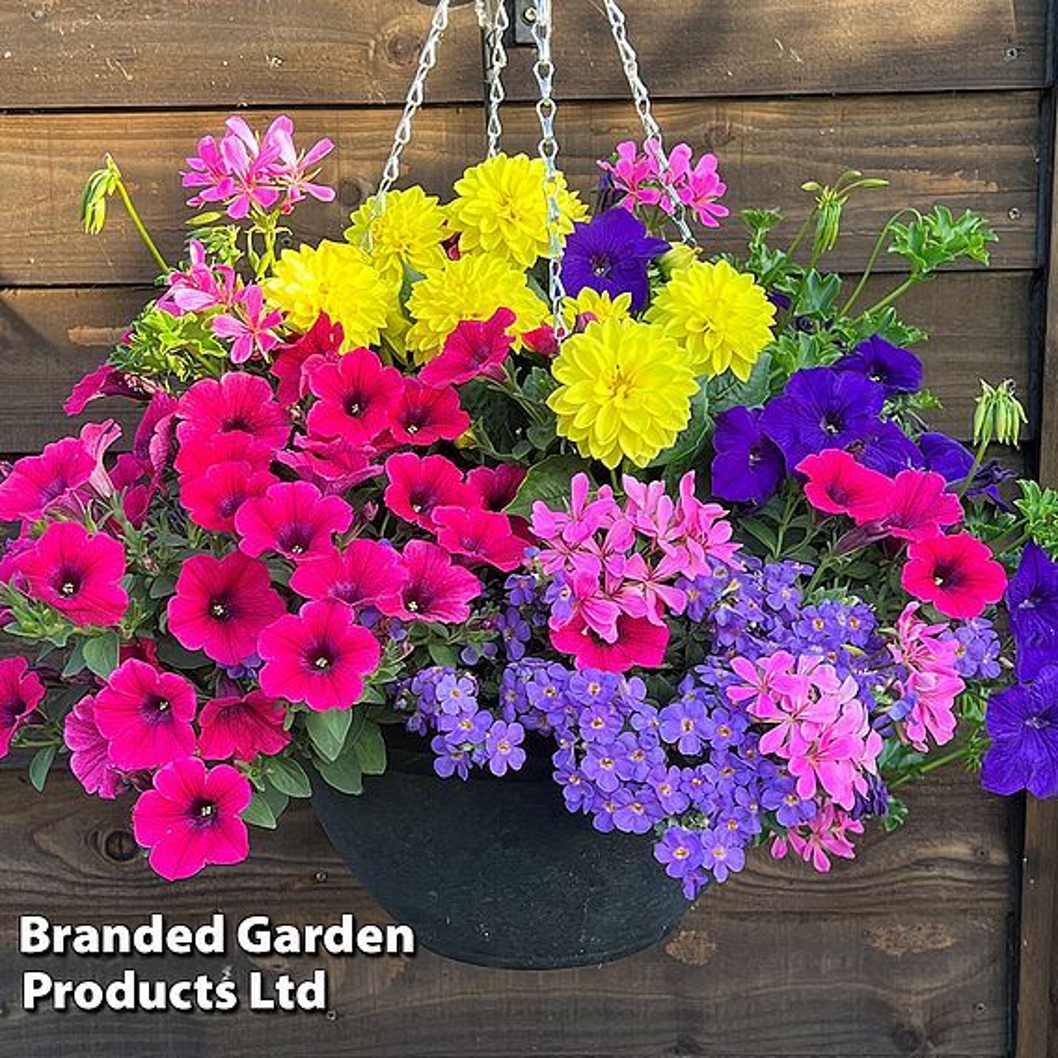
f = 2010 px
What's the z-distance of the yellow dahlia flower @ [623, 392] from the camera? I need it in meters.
approx. 1.19 meters
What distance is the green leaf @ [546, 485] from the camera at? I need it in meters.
approx. 1.24 meters
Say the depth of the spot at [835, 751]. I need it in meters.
approx. 1.13 meters
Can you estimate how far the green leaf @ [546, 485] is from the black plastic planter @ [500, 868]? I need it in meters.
approx. 0.24 meters
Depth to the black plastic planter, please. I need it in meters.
approx. 1.24 meters
